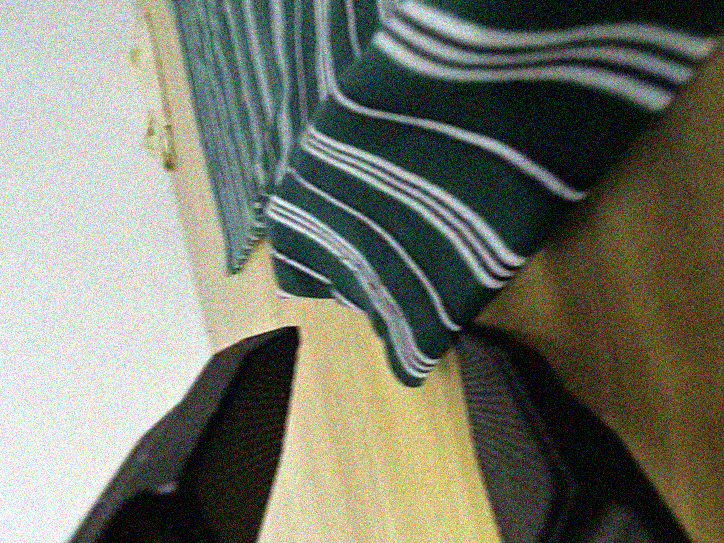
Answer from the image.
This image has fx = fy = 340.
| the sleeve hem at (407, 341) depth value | 107 mm |
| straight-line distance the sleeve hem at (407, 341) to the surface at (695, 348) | 65 mm |
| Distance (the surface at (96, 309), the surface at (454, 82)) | 684 mm |
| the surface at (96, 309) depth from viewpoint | 569 mm |
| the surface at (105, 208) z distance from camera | 589 mm |
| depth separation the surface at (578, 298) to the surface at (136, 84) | 533 mm |
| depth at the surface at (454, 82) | 74 mm |
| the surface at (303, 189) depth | 125 mm |
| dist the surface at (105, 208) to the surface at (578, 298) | 729 mm |
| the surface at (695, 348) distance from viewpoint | 61 mm |
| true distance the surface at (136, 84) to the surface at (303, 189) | 700 mm |
